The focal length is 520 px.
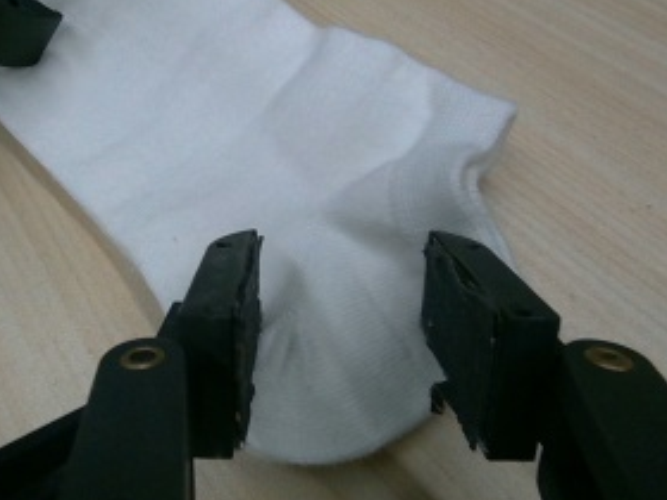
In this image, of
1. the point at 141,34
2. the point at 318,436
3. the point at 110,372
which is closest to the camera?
the point at 110,372

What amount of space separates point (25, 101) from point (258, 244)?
3.87 inches

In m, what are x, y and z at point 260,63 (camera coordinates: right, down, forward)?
(-0.019, -0.048, 0.132)

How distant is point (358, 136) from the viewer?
0.112 meters

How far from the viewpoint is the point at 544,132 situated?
0.452 feet

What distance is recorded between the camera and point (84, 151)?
0.417ft

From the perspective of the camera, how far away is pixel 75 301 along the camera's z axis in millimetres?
121

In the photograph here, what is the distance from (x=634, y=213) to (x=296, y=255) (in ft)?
0.274

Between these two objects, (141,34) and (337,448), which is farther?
(141,34)

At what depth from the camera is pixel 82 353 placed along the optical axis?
0.116m

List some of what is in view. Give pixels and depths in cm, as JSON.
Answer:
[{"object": "sock", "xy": [246, 108], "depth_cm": 12.7}]

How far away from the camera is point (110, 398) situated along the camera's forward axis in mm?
57

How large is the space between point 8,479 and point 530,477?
91mm

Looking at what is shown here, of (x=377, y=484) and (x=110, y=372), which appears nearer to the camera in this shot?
(x=110, y=372)

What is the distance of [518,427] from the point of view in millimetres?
73

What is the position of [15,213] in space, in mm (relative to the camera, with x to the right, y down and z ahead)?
(-85, -10, 132)

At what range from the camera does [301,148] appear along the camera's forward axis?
0.379 feet
